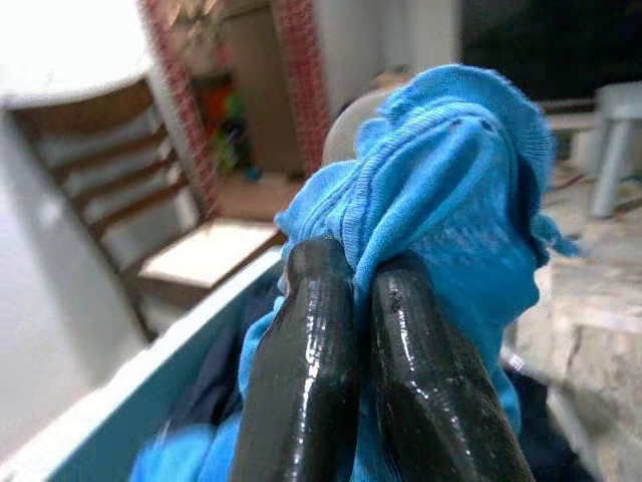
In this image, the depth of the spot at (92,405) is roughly 0.331 metres.
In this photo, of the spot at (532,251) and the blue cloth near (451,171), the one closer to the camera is the blue cloth near (451,171).
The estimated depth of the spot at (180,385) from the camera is 0.379 metres.
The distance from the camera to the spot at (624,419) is 0.938 metres.
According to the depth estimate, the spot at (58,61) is 0.968 metres from the camera.
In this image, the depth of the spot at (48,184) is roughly 0.972 metres.
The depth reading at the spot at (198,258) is 0.963 metres.
